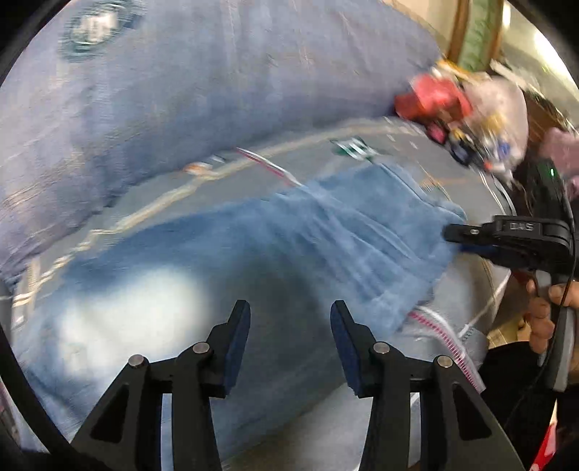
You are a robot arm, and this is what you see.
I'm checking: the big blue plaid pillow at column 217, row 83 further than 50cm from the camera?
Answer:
No.
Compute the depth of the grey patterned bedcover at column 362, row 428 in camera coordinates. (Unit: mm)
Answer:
124mm.
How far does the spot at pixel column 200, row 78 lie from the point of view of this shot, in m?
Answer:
0.267m.
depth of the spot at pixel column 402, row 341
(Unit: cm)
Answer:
16.8cm.
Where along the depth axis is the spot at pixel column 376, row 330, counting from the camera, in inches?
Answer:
6.4in.
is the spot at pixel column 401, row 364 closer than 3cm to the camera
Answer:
No.
